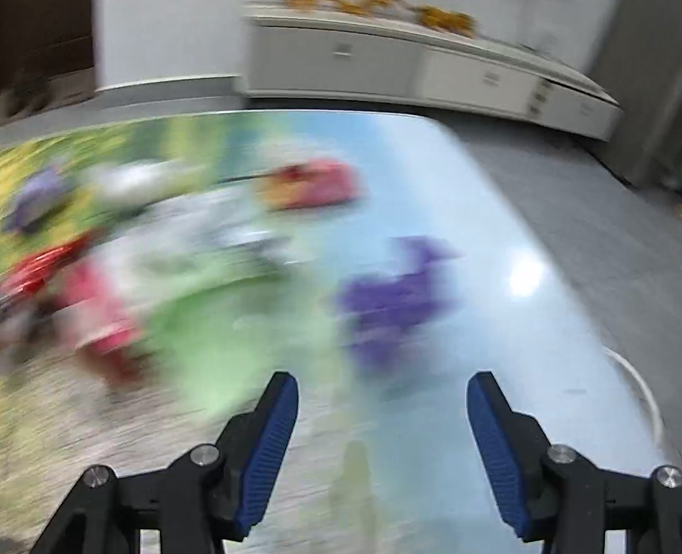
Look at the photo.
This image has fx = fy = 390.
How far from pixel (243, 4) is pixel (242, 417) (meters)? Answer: 1.556 m
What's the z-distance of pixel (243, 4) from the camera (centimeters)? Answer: 117.2 cm
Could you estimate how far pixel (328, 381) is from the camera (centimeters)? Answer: 20.5 cm
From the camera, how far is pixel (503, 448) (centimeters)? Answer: 7.8 cm
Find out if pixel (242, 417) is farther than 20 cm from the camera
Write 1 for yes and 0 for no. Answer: 0
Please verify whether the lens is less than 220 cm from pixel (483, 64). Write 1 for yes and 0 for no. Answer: 1
